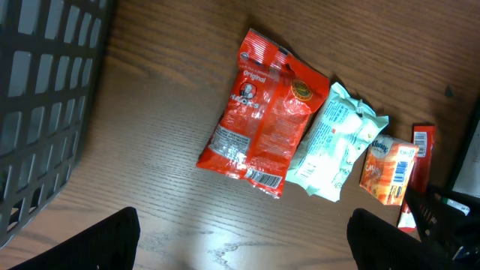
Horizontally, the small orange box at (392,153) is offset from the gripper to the right.
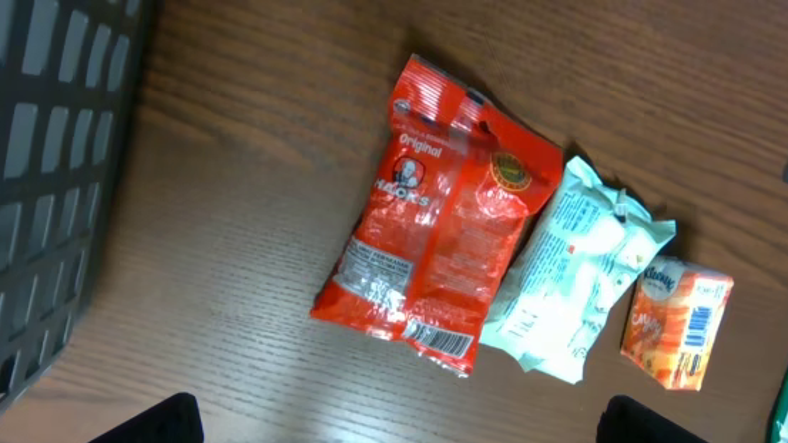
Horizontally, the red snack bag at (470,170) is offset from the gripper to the right.
